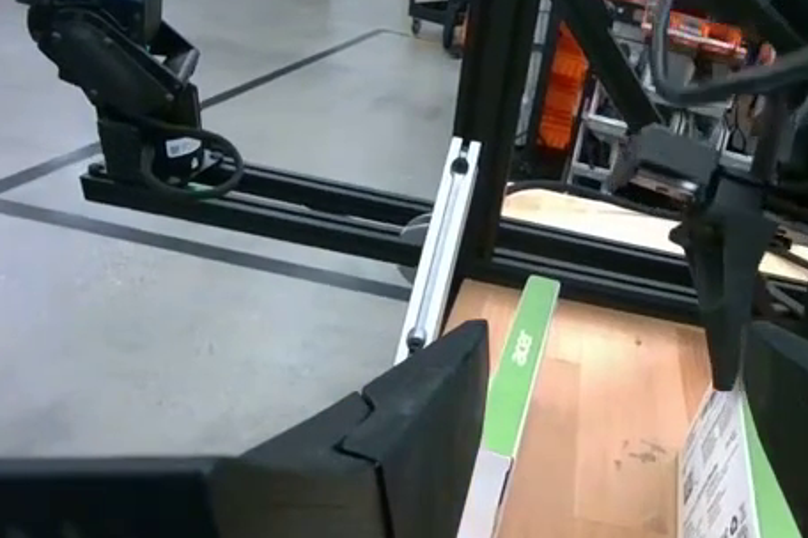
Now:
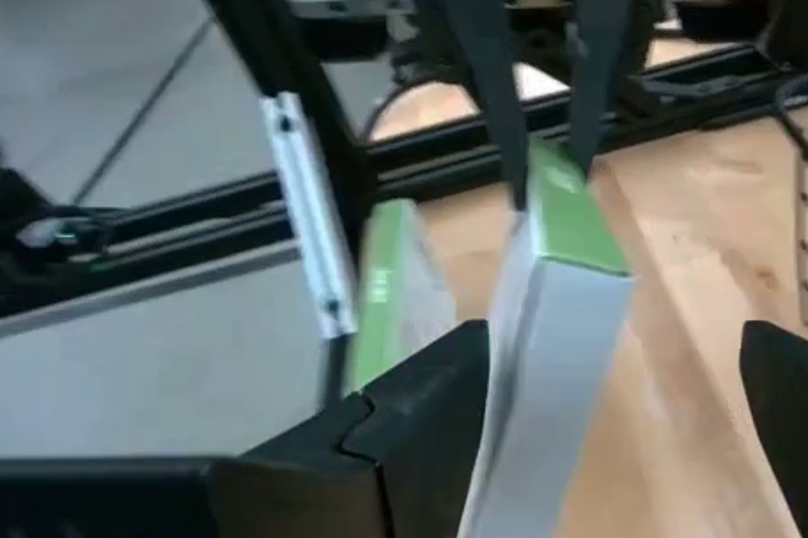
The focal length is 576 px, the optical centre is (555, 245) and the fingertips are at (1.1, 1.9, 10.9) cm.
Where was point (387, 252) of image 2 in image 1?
[532, 323]
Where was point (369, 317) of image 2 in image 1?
[505, 375]
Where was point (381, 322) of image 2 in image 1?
[520, 386]
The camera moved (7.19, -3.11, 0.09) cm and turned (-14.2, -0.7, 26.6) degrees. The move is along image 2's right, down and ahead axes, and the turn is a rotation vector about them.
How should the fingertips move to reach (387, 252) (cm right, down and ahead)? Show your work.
In image 1: (532, 323)
Lens distortion: small
Corrected for the turn = (532, 323) rotated by (14.2, 0.7, -26.6) degrees = (543, 185)
Shift in x = 543 - 387 = 156 px
Pixels from centre = 543 - 555 = -12 px
Depth = (focal length · move right - pixels from centre · move ahead) / shift = (576 · 7.19 - (-12) · 0.09) / 156 = (4141.44 - (-1.08)) / 156 = 4142.52 / 156 = 26.6 cm
Right of the camera = (x - centre x) · depth / focal length = (387 - 555) · 26.6 / 576 = -7.8 cm
Down from the camera = (y - centre y) · depth / focal length = (252 - 245) · 26.6 / 576 = 0.3 cm
Offset = (right, down, depth) - fingertips = (-7.8, 0.3, 26.6) - (1.1, 1.9, 10.9) = (-8.9, -1.6, 15.7) cm
If I closed now, would that point be between the fingertips? no
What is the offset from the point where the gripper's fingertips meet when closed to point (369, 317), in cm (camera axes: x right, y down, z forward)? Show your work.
In image 1: (505, 375)
Lens distortion: small
Corrected for the turn = (505, 375) rotated by (14.2, 0.7, -26.6) degrees = (543, 242)
Shift in x = 543 - 369 = 174 px
Pixels from centre = 543 - 555 = -12 px
Depth = (focal length · move right - pixels from centre · move ahead) / shift = (576 · 7.19 - (-12) · 0.09) / 174 = (4141.44 - (-1.08)) / 174 = 4142.52 / 174 = 23.8 cm
Right of the camera = (x - centre x) · depth / focal length = (369 - 555) · 23.8 / 576 = -7.7 cm
Down from the camera = (y - centre y) · depth / focal length = (317 - 245) · 23.8 / 576 = 3.0 cm
Offset = (right, down, depth) - fingertips = (-7.7, 3.0, 23.8) - (1.1, 1.9, 10.9) = (-8.8, 1.1, 12.9) cm
If I closed now, would that point be between the fingertips? no
